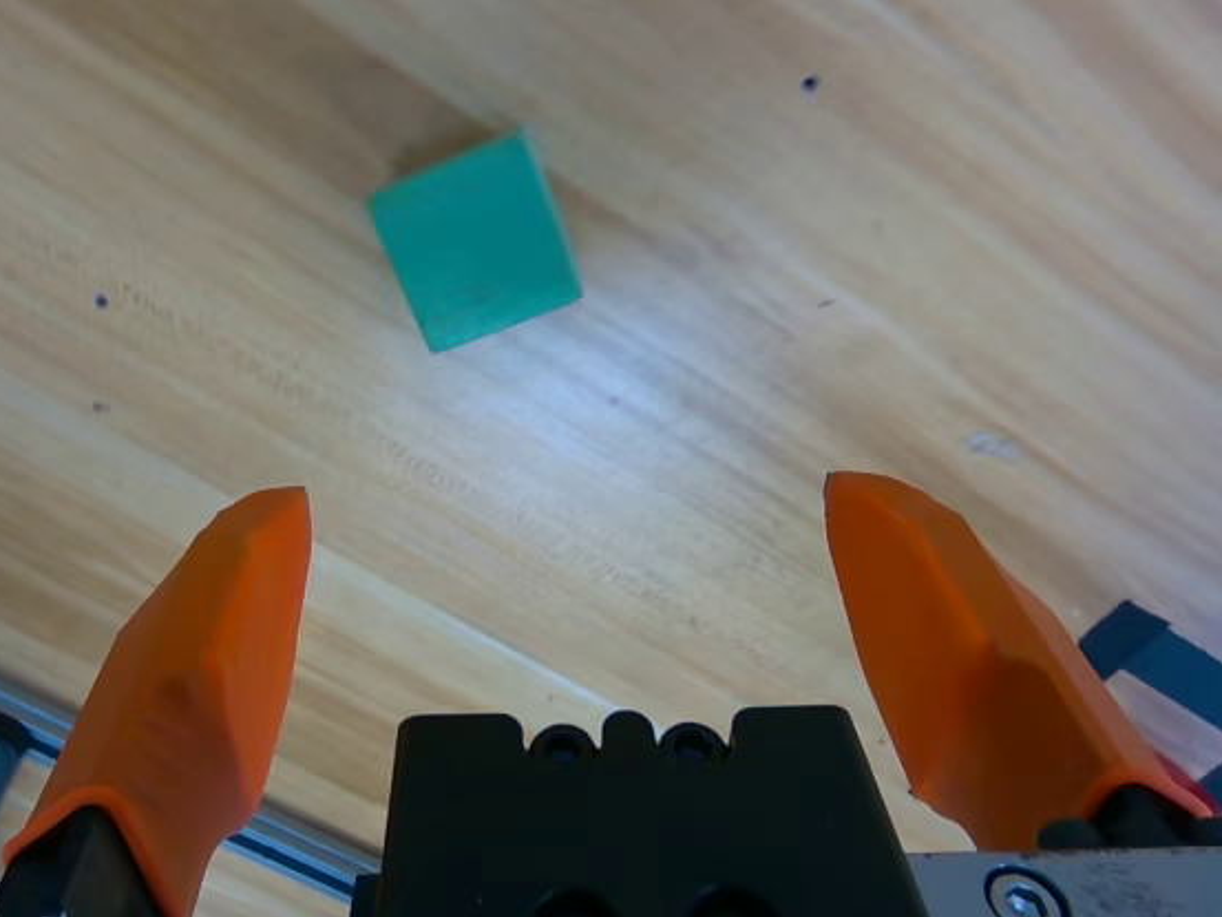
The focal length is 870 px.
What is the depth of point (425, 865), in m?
0.07
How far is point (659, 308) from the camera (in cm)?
25.0
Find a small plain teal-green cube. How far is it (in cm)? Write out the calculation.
Pixel: (469, 226)
Opposite edges: (445, 163), (509, 325)
Span in pixels = sqrt((509 - 445)**2 + (325 - 163)**2) = 174 px
Real span ~ 4.0 cm
Distance from the camera = focal length * real span / span in pixels = 870 * 4.0 / 174 = 20.0 cm
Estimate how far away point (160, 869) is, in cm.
8.4
